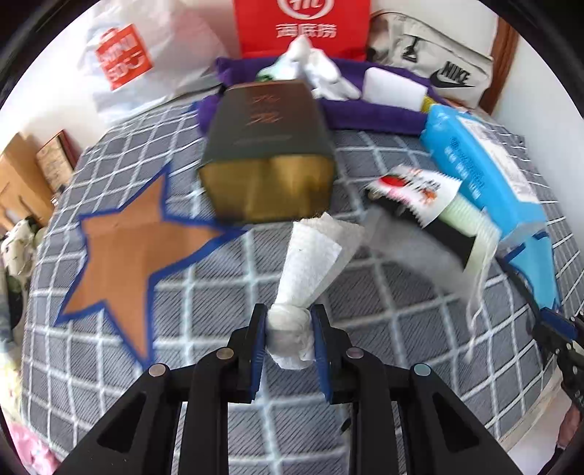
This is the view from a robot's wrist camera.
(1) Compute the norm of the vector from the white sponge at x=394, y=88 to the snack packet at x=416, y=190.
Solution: 7.0 inches
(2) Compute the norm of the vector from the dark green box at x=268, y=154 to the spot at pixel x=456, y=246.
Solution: 5.2 inches
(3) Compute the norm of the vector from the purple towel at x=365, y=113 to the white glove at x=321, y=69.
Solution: 3.0 inches
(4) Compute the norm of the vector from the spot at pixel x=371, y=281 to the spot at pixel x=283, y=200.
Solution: 3.0 inches
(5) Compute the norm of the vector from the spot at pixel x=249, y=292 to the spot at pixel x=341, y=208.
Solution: 3.6 inches
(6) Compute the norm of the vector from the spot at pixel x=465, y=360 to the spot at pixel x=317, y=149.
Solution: 6.8 inches
